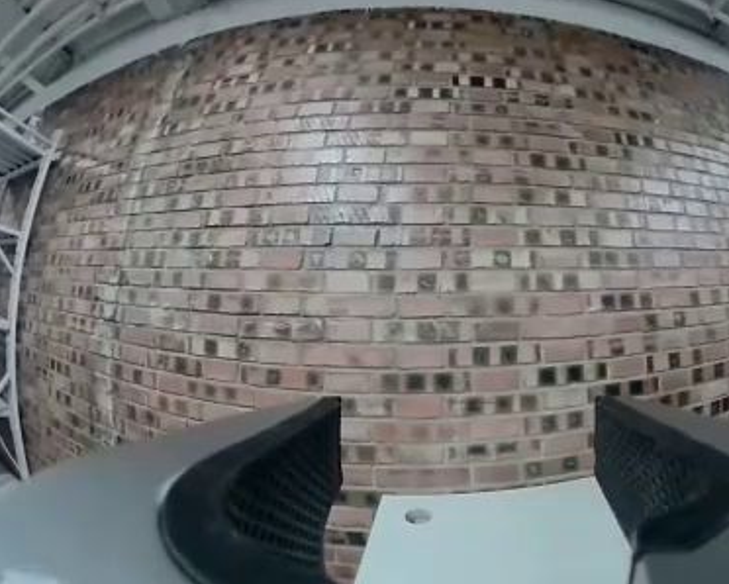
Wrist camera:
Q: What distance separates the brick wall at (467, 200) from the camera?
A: 699 millimeters.
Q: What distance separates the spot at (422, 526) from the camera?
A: 519 millimeters.
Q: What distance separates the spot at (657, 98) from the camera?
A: 569 millimeters.
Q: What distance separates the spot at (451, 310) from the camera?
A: 677 millimeters.
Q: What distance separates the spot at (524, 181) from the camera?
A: 667 millimeters.
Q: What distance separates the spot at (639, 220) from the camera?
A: 567 millimeters.
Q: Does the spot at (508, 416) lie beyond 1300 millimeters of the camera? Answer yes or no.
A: No.
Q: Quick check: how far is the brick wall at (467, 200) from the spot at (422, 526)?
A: 754 millimeters.
